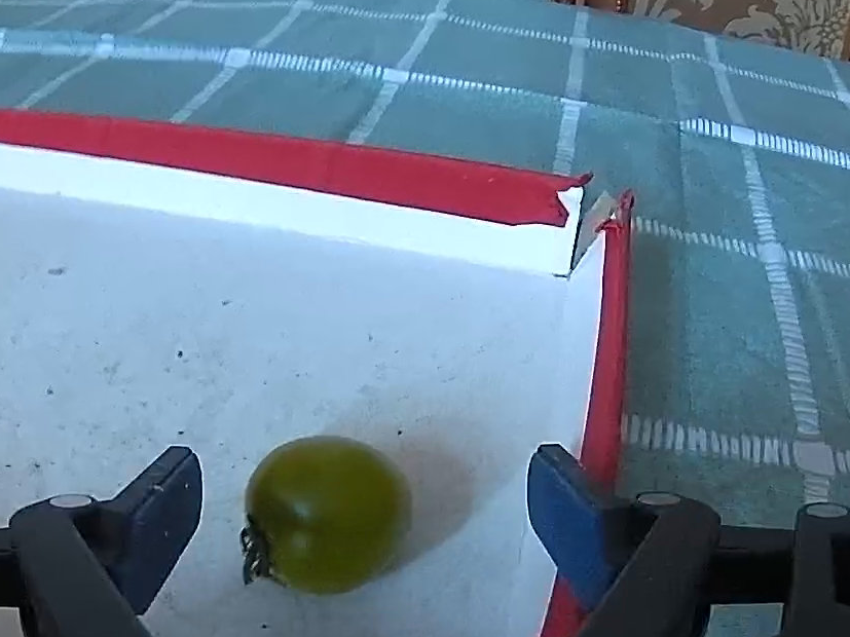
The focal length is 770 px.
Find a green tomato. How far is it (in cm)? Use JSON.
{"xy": [328, 515], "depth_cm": 15.0}
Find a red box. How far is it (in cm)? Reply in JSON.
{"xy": [210, 155], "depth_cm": 26.9}
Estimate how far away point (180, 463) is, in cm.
12.3
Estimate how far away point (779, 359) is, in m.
0.226
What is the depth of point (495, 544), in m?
0.173
